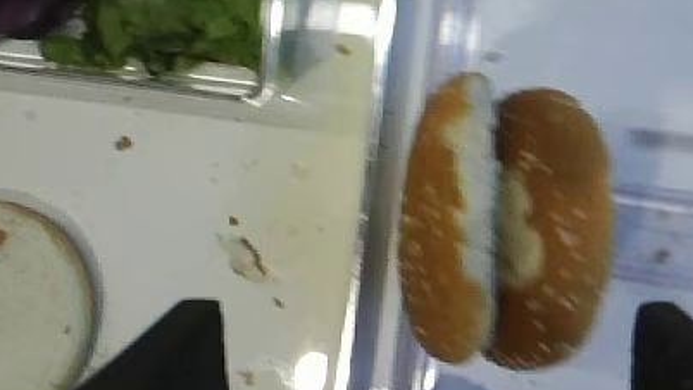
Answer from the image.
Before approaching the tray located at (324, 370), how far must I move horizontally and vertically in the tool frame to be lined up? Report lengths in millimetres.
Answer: left 41mm, down 138mm
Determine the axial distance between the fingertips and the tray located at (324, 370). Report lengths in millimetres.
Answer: 180mm
